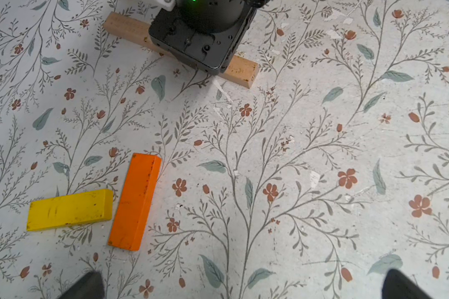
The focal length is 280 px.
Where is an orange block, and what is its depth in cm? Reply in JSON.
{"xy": [127, 233], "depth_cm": 27.4}
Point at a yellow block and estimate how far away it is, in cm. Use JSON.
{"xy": [77, 208], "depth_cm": 29.3}
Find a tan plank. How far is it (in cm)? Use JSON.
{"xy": [129, 29], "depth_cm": 36.4}
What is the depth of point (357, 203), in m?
0.257
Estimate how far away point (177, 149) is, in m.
0.310
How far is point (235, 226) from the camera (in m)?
0.270
